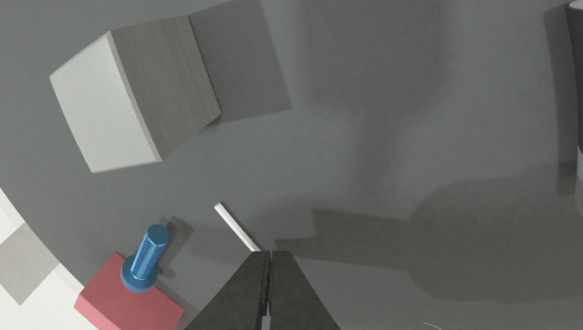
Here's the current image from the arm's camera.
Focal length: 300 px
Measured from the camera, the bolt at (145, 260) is 13.9 cm away.
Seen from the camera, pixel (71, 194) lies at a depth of 16.5 cm.
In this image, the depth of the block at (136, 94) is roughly 6.6 cm.
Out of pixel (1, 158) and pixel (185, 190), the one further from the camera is pixel (1, 158).
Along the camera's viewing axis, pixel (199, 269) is 15.6 cm out.
